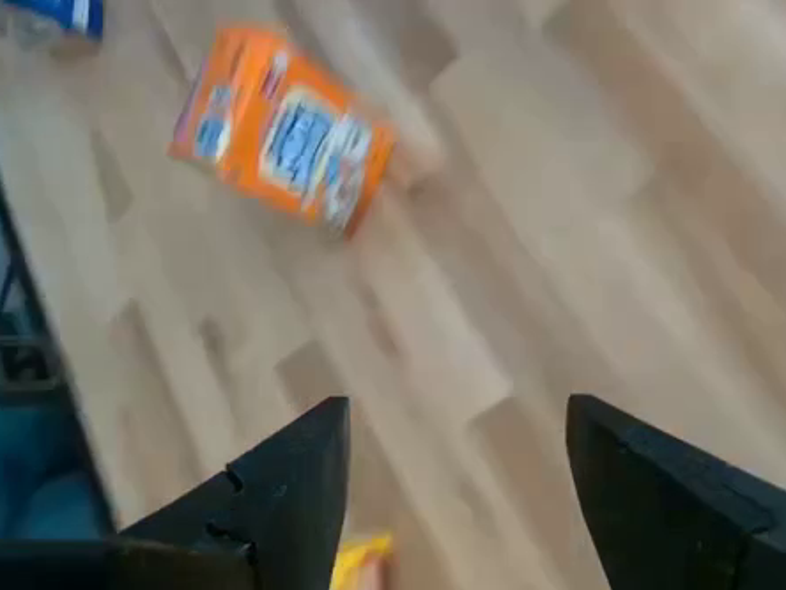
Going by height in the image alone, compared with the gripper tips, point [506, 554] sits lower.
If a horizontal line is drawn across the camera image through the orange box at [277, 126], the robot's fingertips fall below it.
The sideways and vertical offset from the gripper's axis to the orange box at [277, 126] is 7.9 centimeters to the left and 4.5 centimeters up.
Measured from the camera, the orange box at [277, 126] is 28.9 centimeters away.
